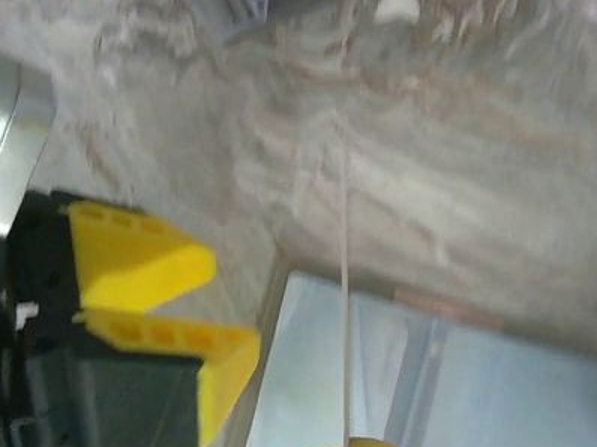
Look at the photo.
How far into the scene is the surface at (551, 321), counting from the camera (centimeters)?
17.7 cm
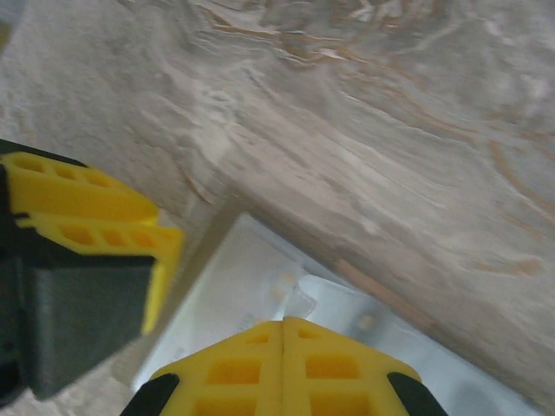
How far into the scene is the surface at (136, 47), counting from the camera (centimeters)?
17.1 cm
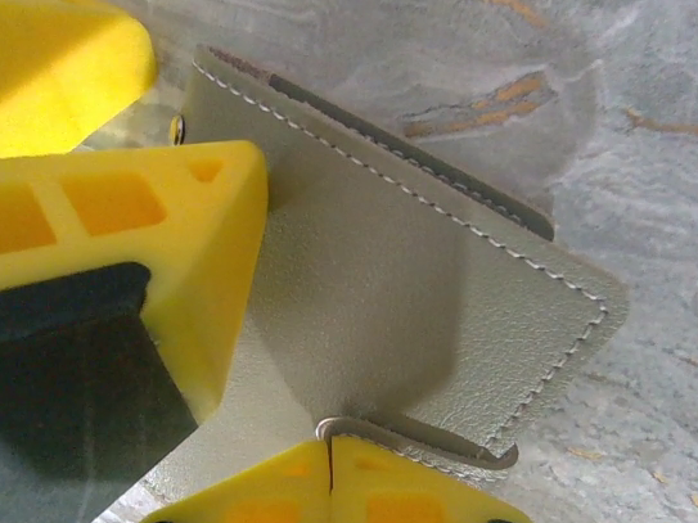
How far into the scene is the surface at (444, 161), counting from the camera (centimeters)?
8.8 cm
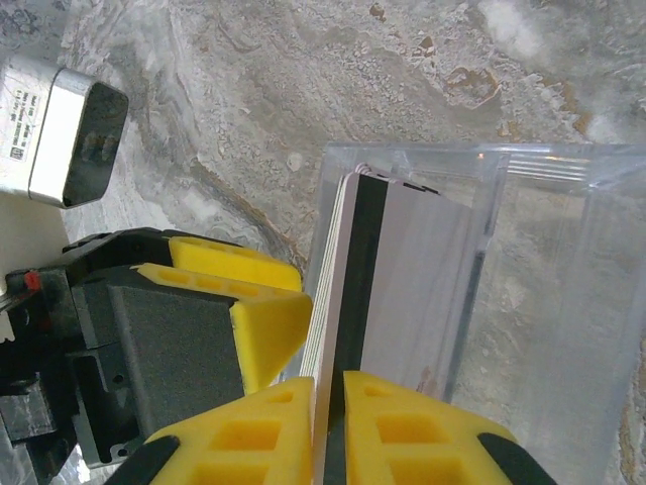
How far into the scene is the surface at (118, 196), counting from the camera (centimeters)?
32.0 cm
